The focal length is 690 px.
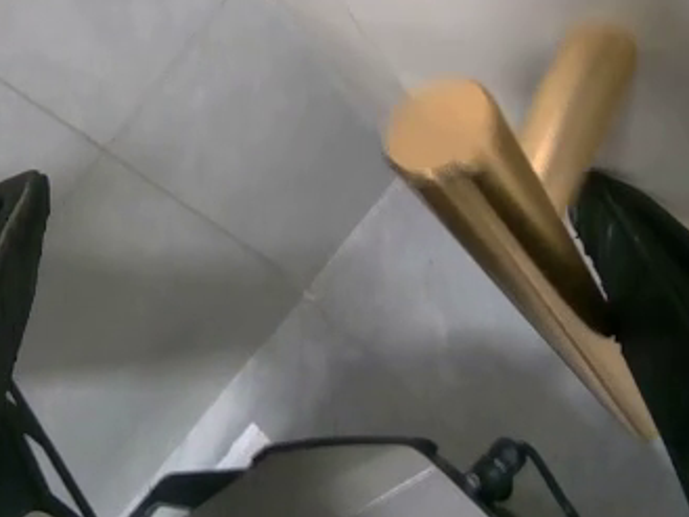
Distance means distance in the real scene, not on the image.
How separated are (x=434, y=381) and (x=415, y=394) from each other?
25 millimetres

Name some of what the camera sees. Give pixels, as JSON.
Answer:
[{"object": "handle", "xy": [516, 225]}]

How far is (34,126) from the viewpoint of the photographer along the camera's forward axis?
54.3 cm

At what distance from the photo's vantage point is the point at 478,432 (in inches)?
29.07

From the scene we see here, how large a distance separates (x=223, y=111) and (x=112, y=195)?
0.437 feet

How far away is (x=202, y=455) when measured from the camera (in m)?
0.893

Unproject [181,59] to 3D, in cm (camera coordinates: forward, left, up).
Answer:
(58.3, 14.4, 17.6)

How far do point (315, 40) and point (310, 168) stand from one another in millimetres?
158

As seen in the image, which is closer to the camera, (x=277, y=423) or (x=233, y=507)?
(x=233, y=507)

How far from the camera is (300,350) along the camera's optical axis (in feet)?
2.841

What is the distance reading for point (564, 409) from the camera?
709 mm

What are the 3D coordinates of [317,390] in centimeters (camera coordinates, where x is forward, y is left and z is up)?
(83.9, 3.5, -15.8)

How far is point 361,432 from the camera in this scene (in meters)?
0.793

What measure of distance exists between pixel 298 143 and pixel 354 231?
0.578 feet

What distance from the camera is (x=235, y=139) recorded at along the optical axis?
672 millimetres

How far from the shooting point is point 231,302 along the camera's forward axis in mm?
803

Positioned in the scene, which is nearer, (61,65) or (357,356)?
(61,65)
